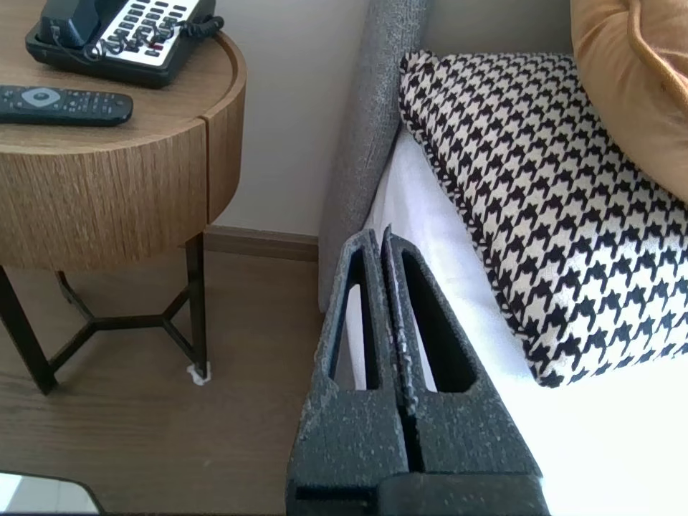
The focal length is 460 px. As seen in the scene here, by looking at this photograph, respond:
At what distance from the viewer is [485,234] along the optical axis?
35.1cm

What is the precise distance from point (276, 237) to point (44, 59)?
0.686 meters

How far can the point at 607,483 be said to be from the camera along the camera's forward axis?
317mm

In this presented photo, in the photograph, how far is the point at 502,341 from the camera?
0.349 m

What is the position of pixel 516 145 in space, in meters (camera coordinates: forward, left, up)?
(0.365, -0.135, 0.088)

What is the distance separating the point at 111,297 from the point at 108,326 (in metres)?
0.112

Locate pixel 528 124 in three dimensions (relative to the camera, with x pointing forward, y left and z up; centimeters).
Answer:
(37.6, -14.9, 10.8)

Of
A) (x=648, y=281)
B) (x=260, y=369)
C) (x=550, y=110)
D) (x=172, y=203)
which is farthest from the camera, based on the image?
(x=260, y=369)

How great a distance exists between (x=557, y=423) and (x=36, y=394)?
889 mm

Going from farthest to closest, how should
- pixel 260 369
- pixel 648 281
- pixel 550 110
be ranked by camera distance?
1. pixel 260 369
2. pixel 550 110
3. pixel 648 281

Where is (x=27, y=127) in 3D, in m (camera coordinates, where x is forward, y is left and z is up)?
(0.421, 0.298, 0.123)

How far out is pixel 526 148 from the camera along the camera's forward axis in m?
0.361

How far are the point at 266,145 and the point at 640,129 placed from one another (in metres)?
0.759

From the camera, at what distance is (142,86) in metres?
0.502

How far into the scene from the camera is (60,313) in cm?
94.6

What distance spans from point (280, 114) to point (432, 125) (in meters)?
0.525

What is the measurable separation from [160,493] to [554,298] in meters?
0.746

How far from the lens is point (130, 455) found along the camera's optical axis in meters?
0.791

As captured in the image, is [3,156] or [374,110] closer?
[3,156]

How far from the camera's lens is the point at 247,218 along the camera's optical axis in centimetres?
110.0

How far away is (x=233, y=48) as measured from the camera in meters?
0.574

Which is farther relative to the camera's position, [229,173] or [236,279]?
[236,279]
